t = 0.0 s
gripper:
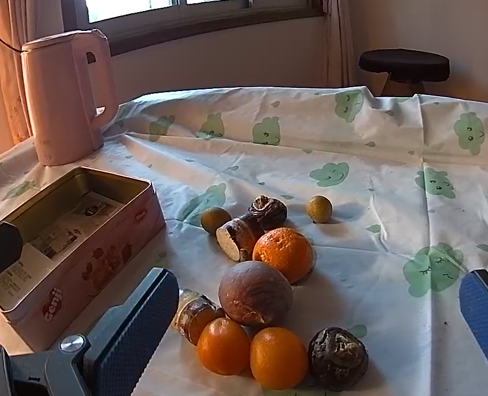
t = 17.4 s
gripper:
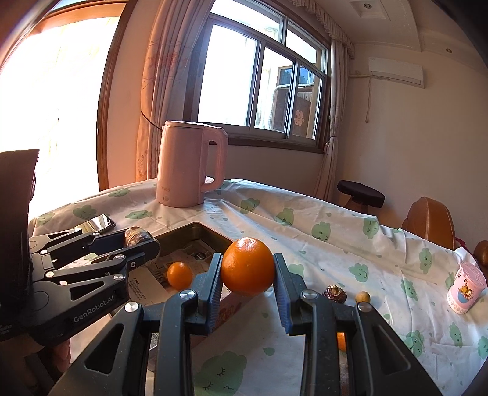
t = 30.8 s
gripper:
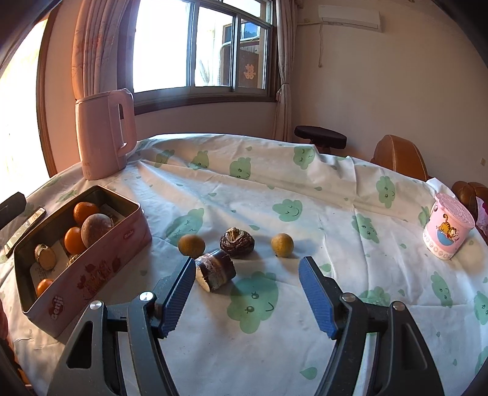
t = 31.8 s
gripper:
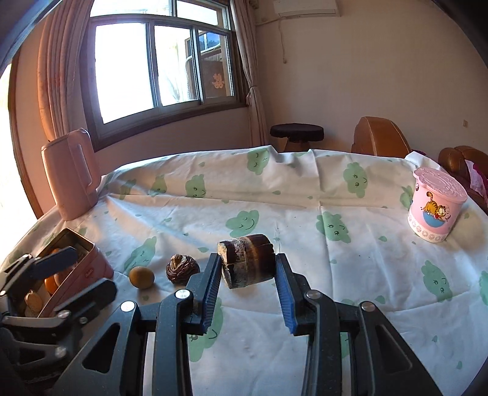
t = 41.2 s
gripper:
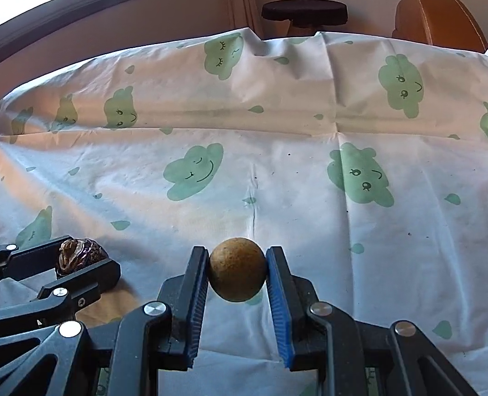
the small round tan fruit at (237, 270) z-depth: 4.2 inches.
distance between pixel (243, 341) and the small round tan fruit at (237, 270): 1.7 inches.
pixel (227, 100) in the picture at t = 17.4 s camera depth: 50.5 inches.
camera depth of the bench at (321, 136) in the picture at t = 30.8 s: 66.9 inches.
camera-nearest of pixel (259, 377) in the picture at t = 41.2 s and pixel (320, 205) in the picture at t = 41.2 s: Pixel (259, 377) in the picture at t = 41.2 s.
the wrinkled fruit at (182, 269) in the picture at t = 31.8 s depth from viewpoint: 6.9 inches.
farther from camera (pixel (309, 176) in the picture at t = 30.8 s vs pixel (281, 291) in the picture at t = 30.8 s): Pixel (309, 176) in the picture at t = 30.8 s.
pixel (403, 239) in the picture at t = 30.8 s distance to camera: 8.6 inches.
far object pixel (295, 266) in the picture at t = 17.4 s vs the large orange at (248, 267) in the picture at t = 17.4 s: Pixel (295, 266) in the picture at t = 17.4 s.
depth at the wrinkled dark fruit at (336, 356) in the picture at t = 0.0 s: 6.9 inches.
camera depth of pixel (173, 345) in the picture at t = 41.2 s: 2.7 inches.
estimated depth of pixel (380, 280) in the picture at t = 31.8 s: 5.8 inches.
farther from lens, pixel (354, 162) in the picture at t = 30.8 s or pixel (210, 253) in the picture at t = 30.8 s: Pixel (354, 162) in the picture at t = 30.8 s.
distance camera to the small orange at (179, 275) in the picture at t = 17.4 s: 8.6 inches.
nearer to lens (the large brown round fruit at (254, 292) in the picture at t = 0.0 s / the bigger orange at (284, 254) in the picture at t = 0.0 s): The large brown round fruit.
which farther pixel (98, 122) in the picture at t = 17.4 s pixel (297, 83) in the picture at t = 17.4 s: Pixel (297, 83) in the picture at t = 17.4 s.
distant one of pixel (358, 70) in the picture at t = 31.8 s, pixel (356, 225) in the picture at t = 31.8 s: Pixel (358, 70) in the picture at t = 31.8 s.
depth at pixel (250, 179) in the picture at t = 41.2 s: 7.9 inches.
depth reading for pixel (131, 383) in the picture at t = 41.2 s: 1.9 inches.
